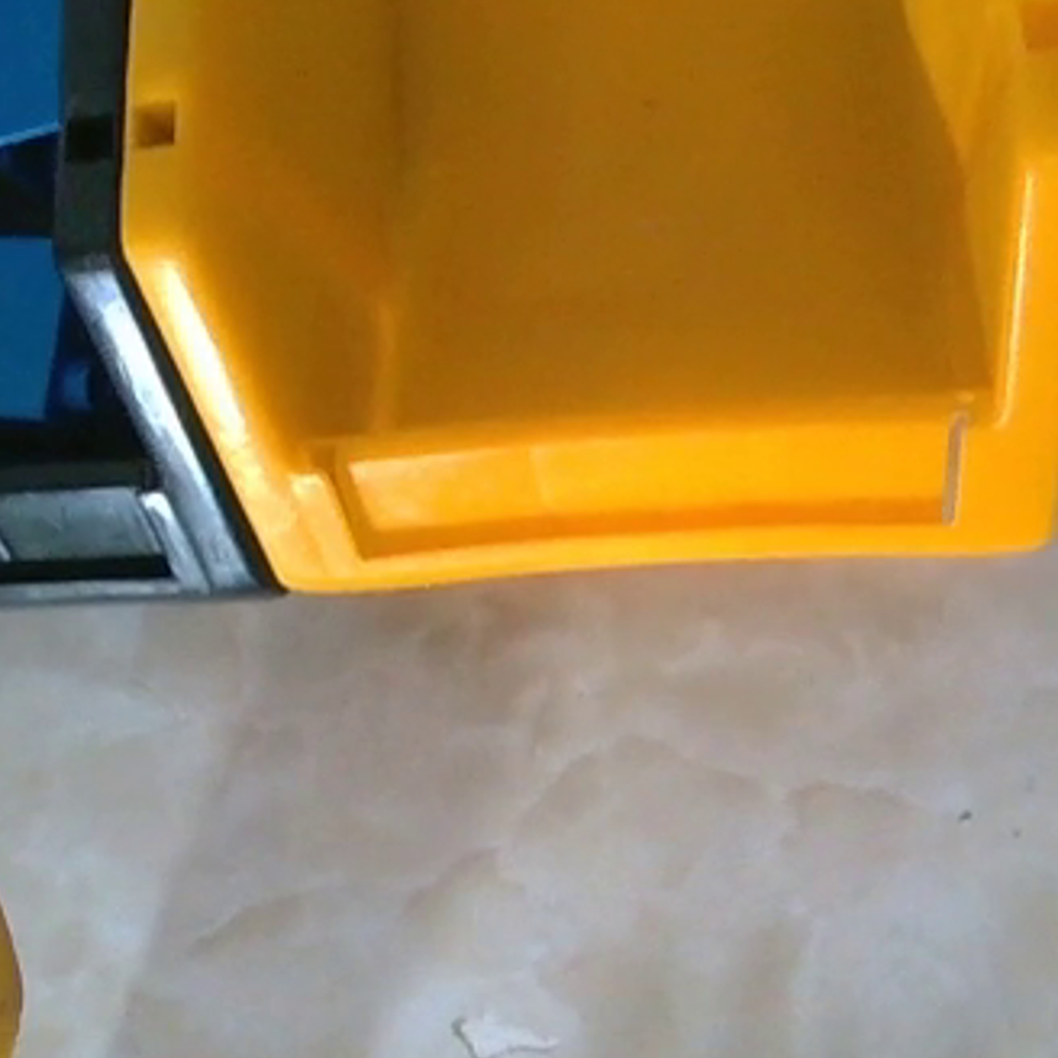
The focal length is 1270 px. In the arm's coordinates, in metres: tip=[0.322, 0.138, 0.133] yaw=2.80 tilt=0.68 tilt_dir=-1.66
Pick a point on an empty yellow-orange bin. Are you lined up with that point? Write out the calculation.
Empty yellow-orange bin: pixel (633, 488)
Spot straight below the gripper: (777, 828)
Error right in the image ~ -0.016 m
Error up in the image ~ 0.052 m
Image right, in the arm's axes = (cos(yaw), sin(yaw)) = (cos(2.80), sin(2.80)) = (-0.942, 0.335)
Image up, in the arm's axes = (-sin(yaw), cos(yaw)) = (-0.335, -0.942)
Move = error right * image right + error up * image up = -0.016 * (-0.942, 0.335) + 0.052 * (-0.335, -0.942) = (-0.002, -0.054) m
New position = tip + move = (0.322, 0.138) + (-0.002, -0.054) = (0.320, 0.084) m
Length of the move = sqrt((-0.002)**2 + (-0.054)**2) = 0.054 m
Lined up (within 0.02 m)? 0.054 >= 0.02, so no
